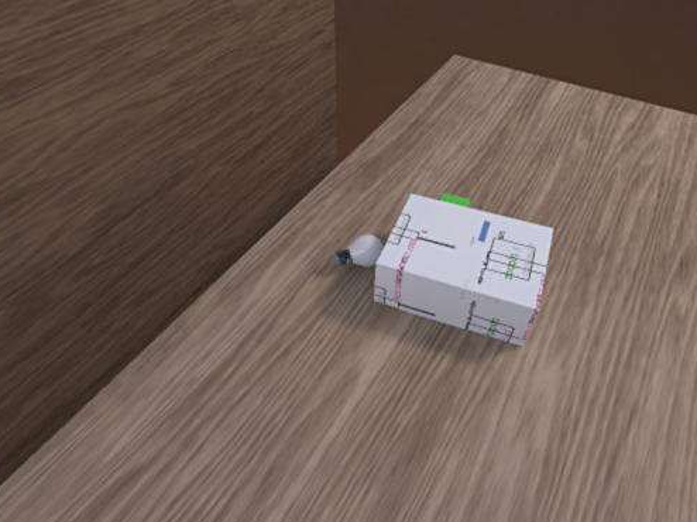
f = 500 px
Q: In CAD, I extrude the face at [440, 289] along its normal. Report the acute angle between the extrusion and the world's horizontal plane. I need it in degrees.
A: 1°
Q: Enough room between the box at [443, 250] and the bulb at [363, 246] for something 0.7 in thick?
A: No
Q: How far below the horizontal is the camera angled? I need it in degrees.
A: 47°
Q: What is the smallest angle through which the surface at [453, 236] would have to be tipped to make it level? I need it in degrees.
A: 0°
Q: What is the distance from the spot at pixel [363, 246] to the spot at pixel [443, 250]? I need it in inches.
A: 3.6 in
